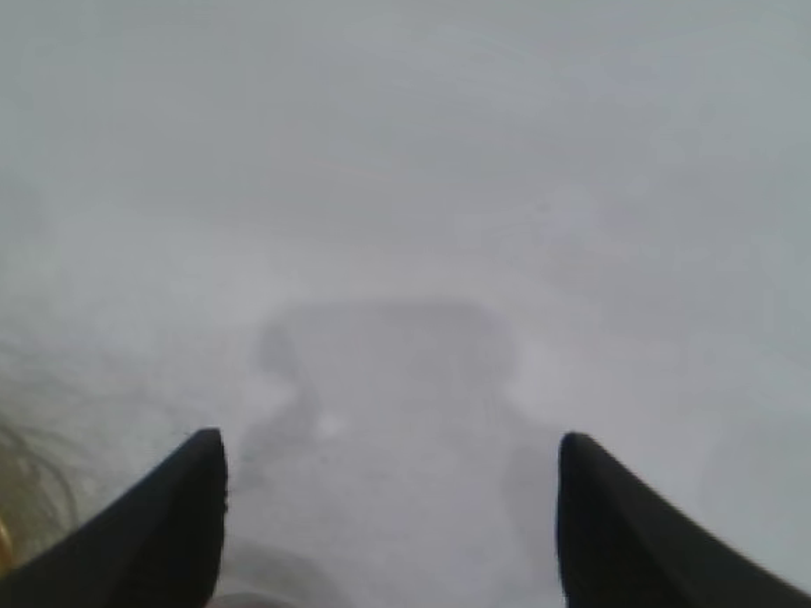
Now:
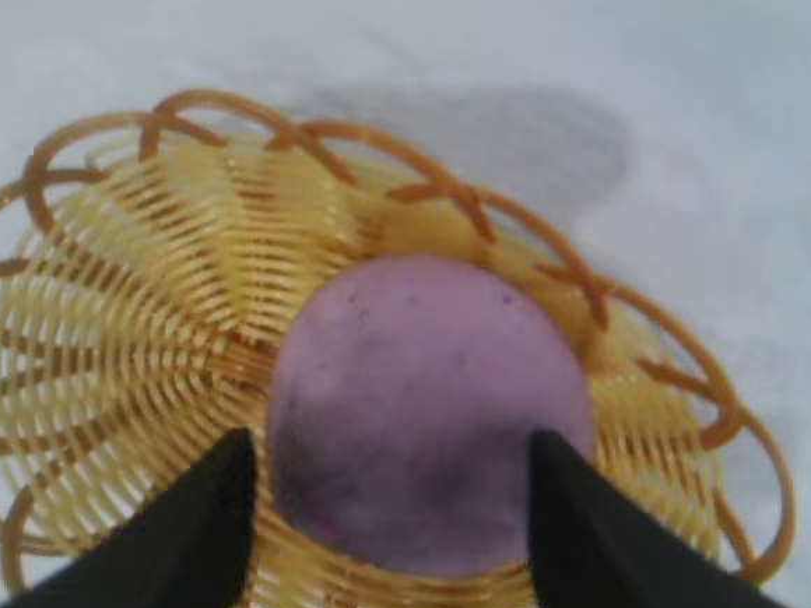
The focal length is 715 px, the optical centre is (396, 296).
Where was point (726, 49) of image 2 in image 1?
[16, 259]
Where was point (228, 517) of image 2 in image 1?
on the gripper
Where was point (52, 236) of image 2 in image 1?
out of view
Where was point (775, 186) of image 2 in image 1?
[67, 332]
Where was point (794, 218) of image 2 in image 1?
[84, 349]
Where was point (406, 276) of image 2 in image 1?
out of view
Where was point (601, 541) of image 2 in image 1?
on the gripper
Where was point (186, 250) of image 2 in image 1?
out of view
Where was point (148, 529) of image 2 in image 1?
on the gripper
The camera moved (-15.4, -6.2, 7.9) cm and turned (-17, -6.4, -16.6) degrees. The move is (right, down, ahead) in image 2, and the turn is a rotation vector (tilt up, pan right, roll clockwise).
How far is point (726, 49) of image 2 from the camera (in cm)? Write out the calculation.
In image 1: (16, 259)
Lens distortion: small
Without the rotation = (16, 259) rotated by (17, 6.4, 16.6) degrees = (144, -56)
Shift in x = 144 − 726 = -582 px
Pixels from centre = 144 − 396 = -252 px
Depth = (focal length × move right − pixels from centre × move ahead) / shift = (715 × (-15.4) − (-252) × 7.9) / (-582) = (-11011 − (-1990.8)) / (-582) = -9020.2 / (-582) = 15.5 cm
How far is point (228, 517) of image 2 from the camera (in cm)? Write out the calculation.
In image 1: it moves with the camera, so can't triangulate
Depth by eye ≈ 10.3 cm
